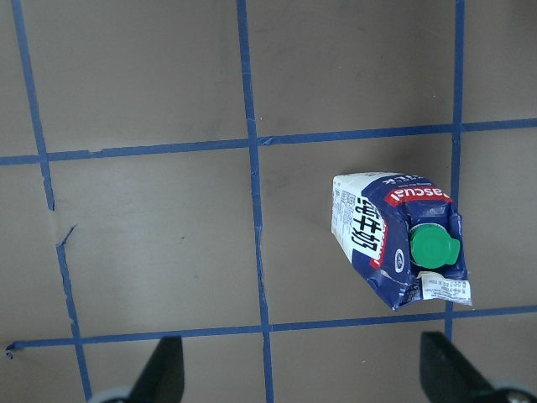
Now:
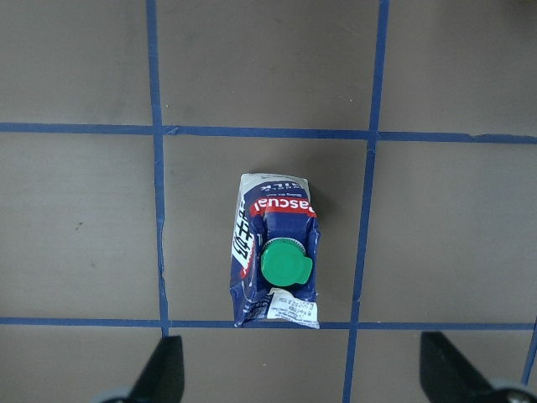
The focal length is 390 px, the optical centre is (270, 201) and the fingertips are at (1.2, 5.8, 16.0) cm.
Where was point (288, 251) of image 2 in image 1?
[436, 234]
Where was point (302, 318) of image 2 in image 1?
[457, 296]
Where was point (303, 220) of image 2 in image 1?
[441, 206]
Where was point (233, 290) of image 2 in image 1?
[372, 279]
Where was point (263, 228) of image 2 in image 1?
[407, 216]
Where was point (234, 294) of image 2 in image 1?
[374, 283]
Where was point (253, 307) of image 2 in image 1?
[406, 291]
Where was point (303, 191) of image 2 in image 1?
[429, 180]
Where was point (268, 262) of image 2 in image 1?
[417, 247]
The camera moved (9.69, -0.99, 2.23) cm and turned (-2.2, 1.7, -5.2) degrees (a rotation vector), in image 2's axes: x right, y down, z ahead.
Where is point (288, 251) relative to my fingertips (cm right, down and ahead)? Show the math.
Same point in image 1: (436, 234)
Lens distortion: small
Corrected for the turn = (436, 234) rotated by (2.2, -1.7, 5.2) degrees = (419, 233)
Disparity in x = 419 - 288 = 131 px
Pixels from centre = 419 - 270 = 149 px
Depth = (focal length · move right - pixels from centre · move ahead) / disparity = (390 · 9.69 - 149 · 2.23) / 131 = (3779.1 - 332.27) / 131 = 3446.83 / 131 = 26.3 cm
Right of the camera = (x - centre x) · depth / focal length = (288 - 270) · 26.3 / 390 = 1.2 cm
Down from the camera = (y - centre y) · depth / focal length = (251 - 201) · 26.3 / 390 = 3.4 cm
From the fingertips = (right, down, depth) - fingertips = (1.2, 3.4, 26.3) - (1.2, 5.8, 16.0) = (0.0, -2.4, 10.3) cm
If I closed now, would that point be between the fingertips? no
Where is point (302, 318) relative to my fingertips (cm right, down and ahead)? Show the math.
Same point in image 1: (457, 296)
Lens distortion: small
Corrected for the turn = (457, 296) rotated by (2.2, -1.7, 5.2) degrees = (433, 295)
Disparity in x = 433 - 302 = 131 px
Pixels from centre = 433 - 270 = 163 px
Depth = (focal length · move right - pixels from centre · move ahead) / disparity = (390 · 9.69 - 163 · 2.23) / 131 = (3779.1 - 363.49) / 131 = 3415.61 / 131 = 26.1 cm
Right of the camera = (x - centre x) · depth / focal length = (302 - 270) · 26.1 / 390 = 2.1 cm
Down from the camera = (y - centre y) · depth / focal length = (318 - 201) · 26.1 / 390 = 7.8 cm
From the fingertips = (right, down, depth) - fingertips = (2.1, 7.8, 26.1) - (1.2, 5.8, 16.0) = (0.9, 2.0, 10.1) cm
If I closed now, would that point be between the fingertips? no
